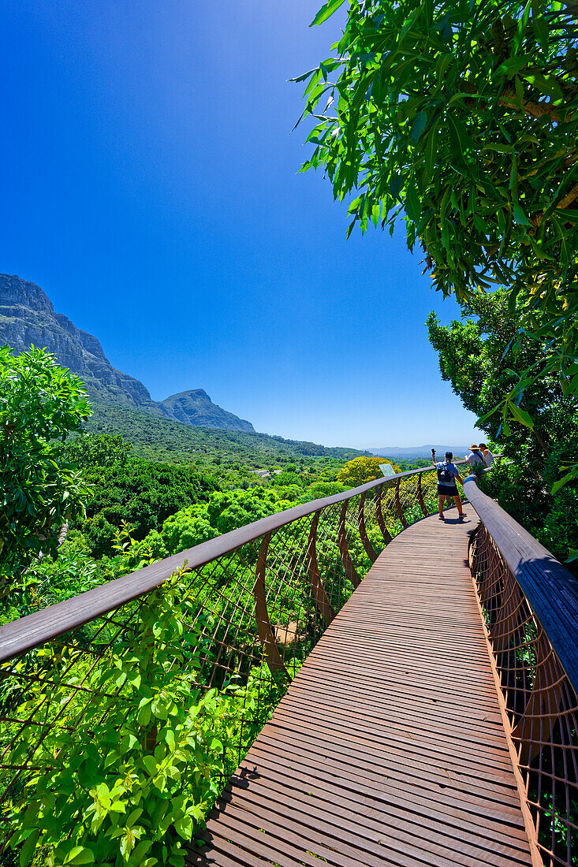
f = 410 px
What is the depth value of the railing support post seen at (265, 615)? Use meters. Leave out the unit. Answer: 3.24
When you look at this picture and think about how far things are from the camera, which would you say is nearer, pixel (16, 526) or pixel (127, 679)? Answer: pixel (127, 679)
What's the spatial distance between pixel (127, 679) and the railing support post seen at (265, 615)? Use meters. Leave out the unit. Answer: 1.29
